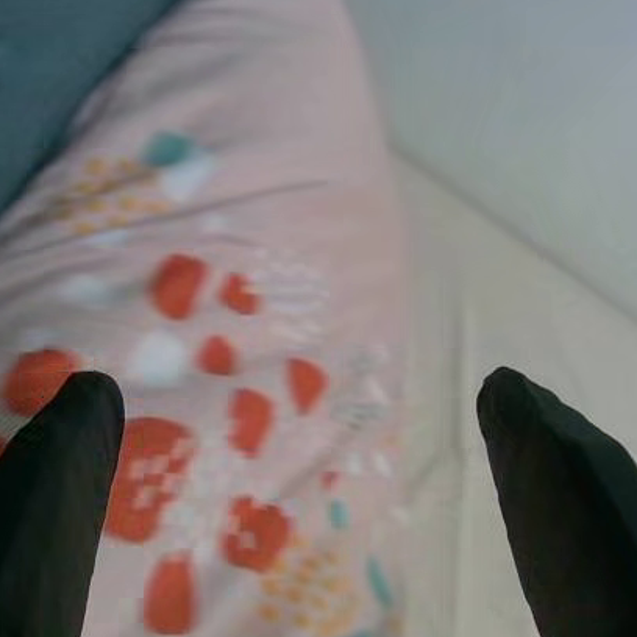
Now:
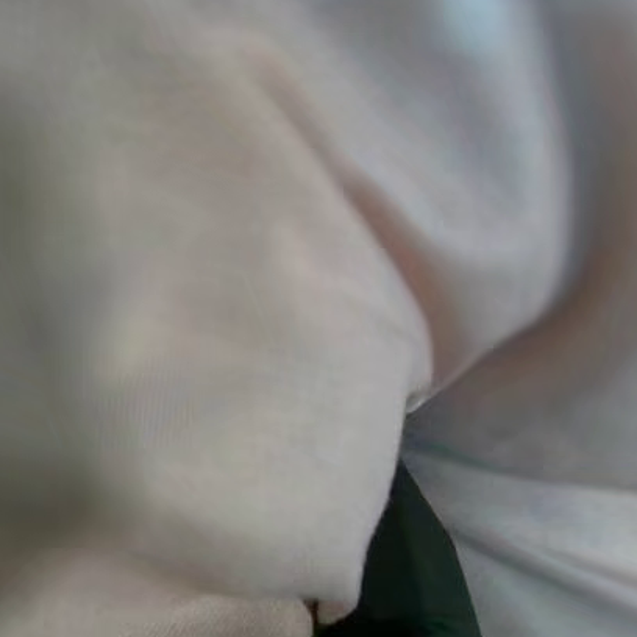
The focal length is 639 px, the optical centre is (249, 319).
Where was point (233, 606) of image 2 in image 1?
out of view
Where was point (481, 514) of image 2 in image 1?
out of view
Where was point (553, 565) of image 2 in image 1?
out of view
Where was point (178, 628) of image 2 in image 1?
out of view
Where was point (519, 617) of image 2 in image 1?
out of view
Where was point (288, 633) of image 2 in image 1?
out of view
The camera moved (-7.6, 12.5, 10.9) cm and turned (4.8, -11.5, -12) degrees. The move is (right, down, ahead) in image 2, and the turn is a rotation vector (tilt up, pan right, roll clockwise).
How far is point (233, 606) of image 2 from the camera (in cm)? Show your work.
In image 1: out of view, so can't triangulate
Depth by eye ≈ 7.0 cm
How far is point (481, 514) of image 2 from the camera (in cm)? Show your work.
In image 1: out of view, so can't triangulate
Depth by eye ≈ 9.3 cm
